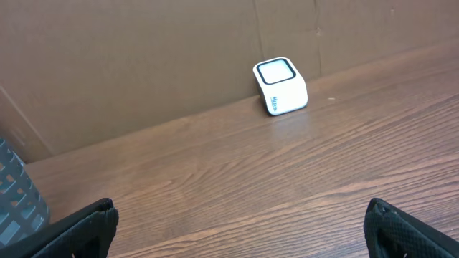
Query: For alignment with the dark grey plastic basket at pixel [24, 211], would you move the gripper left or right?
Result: Left
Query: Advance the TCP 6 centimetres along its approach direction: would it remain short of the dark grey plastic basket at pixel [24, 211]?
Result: Yes
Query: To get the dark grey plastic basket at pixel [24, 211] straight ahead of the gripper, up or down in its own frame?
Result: Down
